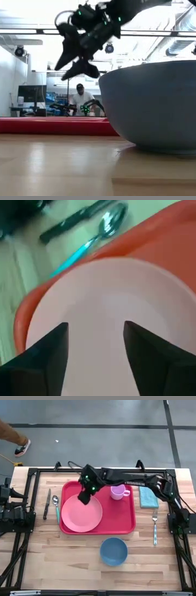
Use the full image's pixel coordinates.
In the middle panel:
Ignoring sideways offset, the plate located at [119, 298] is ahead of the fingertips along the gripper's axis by 13.7 cm.
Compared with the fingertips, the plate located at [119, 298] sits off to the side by 4.5 cm to the right.
